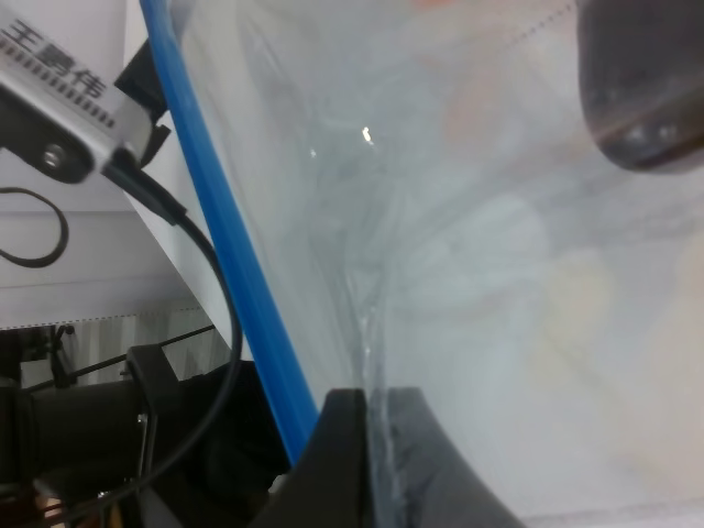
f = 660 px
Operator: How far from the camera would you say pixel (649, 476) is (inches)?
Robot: Approximately 4.0 inches.
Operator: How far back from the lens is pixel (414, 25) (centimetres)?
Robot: Approximately 35.5 centimetres.
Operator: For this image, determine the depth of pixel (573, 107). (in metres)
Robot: Approximately 0.294 metres.
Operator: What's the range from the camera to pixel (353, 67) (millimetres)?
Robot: Approximately 385 millimetres.
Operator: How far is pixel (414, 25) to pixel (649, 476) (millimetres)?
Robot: Approximately 300 millimetres.
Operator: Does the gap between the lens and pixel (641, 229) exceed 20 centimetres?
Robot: Yes.
